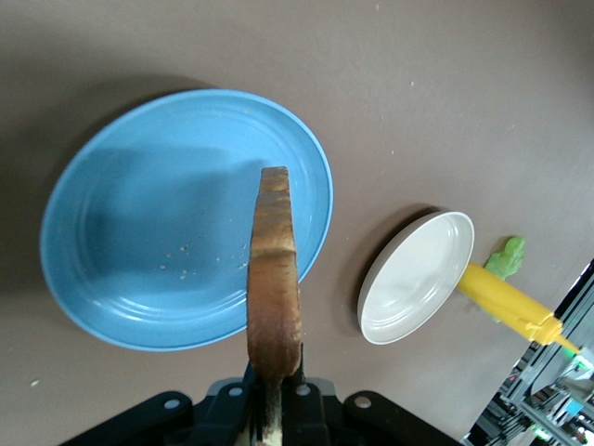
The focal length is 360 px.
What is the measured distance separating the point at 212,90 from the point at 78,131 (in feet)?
0.258

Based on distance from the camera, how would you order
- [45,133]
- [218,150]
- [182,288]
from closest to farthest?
[45,133] → [218,150] → [182,288]

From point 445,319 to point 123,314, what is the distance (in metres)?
0.567

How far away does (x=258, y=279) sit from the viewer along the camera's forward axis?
0.119 meters

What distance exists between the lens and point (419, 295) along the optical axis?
529 mm

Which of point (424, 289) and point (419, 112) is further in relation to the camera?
point (424, 289)

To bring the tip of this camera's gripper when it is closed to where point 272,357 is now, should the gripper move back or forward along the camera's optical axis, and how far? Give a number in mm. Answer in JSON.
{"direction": "back", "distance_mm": 50}

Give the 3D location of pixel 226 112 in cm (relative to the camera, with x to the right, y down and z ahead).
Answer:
(-4.7, -7.4, 23.3)

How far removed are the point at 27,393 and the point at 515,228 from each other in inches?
27.74

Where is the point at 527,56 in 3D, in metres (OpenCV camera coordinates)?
(0.260, -0.195, 0.407)

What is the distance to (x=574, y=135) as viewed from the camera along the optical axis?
585 mm

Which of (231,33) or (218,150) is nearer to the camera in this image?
(231,33)

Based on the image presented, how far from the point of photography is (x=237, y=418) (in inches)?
3.99

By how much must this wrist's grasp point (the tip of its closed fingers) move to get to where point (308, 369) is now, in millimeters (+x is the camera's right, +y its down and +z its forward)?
(22, 123, 304)

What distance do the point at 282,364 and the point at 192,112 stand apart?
16.5cm

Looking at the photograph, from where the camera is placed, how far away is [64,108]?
0.193m

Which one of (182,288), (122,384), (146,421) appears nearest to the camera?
(146,421)

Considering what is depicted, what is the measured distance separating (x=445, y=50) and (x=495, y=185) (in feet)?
0.841

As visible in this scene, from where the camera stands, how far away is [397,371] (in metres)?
0.649

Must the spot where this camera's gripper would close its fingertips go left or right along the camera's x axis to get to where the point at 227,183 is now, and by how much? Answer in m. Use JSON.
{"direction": "left", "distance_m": 0.042}

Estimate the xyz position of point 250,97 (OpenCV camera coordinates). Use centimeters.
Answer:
(-3.2, -8.3, 22.9)

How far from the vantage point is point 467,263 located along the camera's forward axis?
523mm

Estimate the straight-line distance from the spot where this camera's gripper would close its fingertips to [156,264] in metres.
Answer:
0.137

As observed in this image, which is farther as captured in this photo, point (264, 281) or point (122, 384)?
point (122, 384)

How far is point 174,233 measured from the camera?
0.255 meters

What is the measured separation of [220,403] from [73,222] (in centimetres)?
15.6

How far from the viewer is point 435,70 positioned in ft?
1.100
